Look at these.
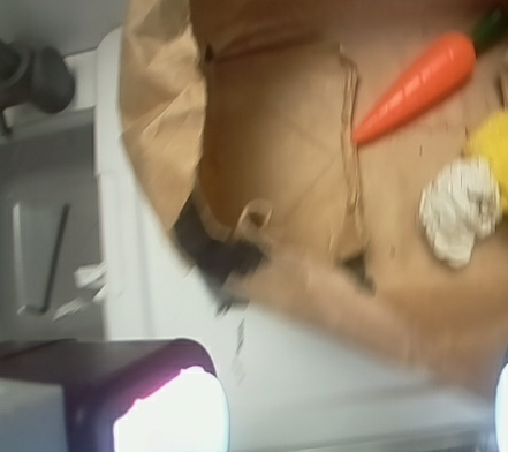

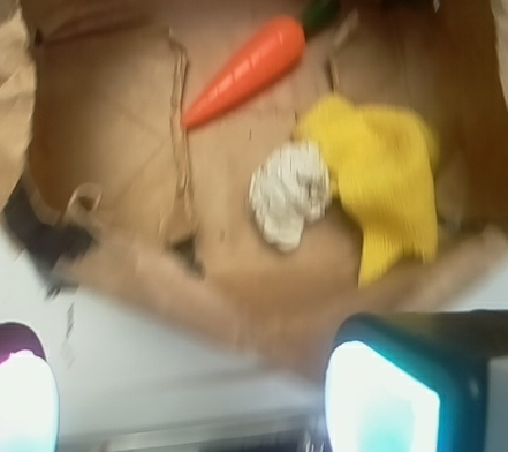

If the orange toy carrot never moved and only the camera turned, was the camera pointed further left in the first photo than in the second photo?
yes

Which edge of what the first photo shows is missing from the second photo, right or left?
left

